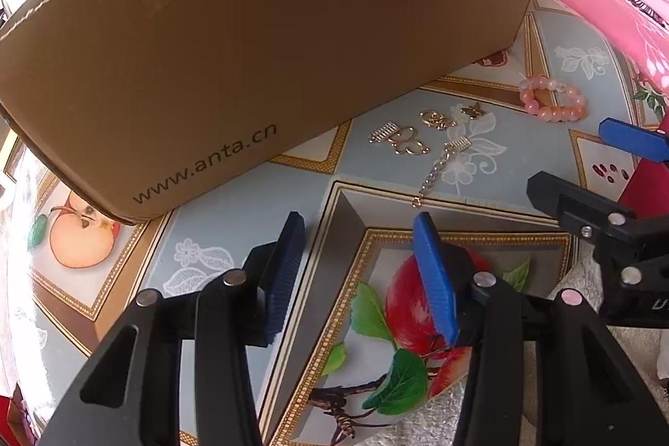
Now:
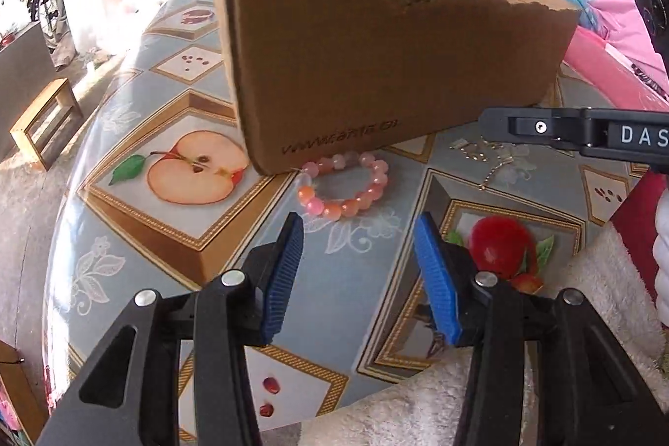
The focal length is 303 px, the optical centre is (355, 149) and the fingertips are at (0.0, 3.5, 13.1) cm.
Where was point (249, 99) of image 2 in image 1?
[55, 158]
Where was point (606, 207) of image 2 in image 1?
[609, 190]
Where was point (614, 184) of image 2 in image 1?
[618, 155]
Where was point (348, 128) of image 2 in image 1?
[204, 154]
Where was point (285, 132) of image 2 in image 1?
[124, 180]
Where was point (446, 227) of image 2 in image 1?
[354, 277]
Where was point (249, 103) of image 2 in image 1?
[58, 162]
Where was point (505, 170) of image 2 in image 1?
[455, 164]
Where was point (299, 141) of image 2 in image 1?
[150, 186]
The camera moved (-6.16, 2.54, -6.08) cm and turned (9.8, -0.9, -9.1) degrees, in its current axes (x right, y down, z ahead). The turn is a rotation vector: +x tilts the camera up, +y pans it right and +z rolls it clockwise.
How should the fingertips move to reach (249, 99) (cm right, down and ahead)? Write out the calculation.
In image 1: (55, 158)
Lens distortion: too large to triangulate
Depth by eye ≈ 13.6 cm
Right of the camera ≈ -5.0 cm
Down from the camera ≈ -2.4 cm
Offset = (right, down, depth) - fingertips = (-5.0, -2.4, 13.6) - (0.0, 3.5, 13.1) = (-5.0, -5.9, 0.5) cm
Would closing now pinch that exact spot? no
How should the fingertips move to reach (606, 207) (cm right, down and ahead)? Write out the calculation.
In image 1: (609, 190)
Lens distortion: noticeable, but triangulation still works here
Corrected for the turn = (609, 190) rotated by (-9.8, 0.9, 9.1) degrees = (616, 289)
Shift in y = 289 - 207 = 82 px
Pixels from centre = 289 - 149 = 140 px
Depth = (focal length · move down - pixels from centre · move ahead) / shift = (303 · 2.54 - 140 · (-6.08)) / 82 = (769.62 - (-851.2)) / 82 = 1620.82 / 82 = 19.8 cm
Right of the camera ≈ 22.5 cm
Down from the camera ≈ 5.2 cm
Offset = (right, down, depth) - fingertips = (22.5, 5.2, 19.8) - (0.0, 3.5, 13.1) = (22.5, 1.7, 6.7) cm
Would closing now pinch that exact spot? no
